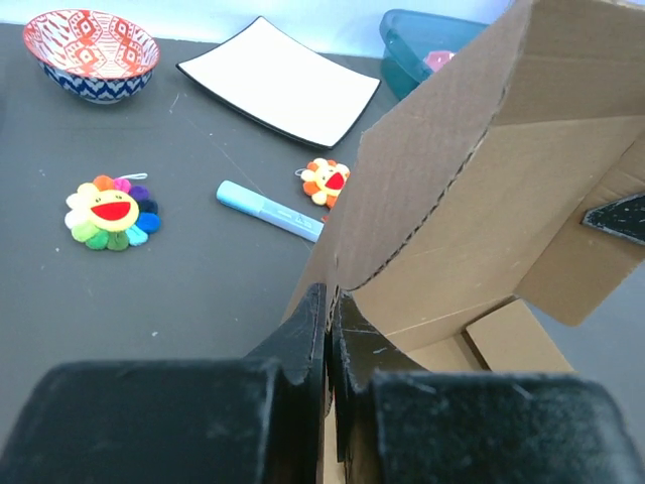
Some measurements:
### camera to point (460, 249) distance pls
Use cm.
25.4 centimetres

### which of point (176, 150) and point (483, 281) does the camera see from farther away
point (176, 150)

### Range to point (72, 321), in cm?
28.5 centimetres

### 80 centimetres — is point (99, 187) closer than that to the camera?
yes

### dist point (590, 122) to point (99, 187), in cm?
36.3 centimetres

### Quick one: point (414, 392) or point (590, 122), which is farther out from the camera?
point (590, 122)

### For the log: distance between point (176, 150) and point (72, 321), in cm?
20.6 centimetres

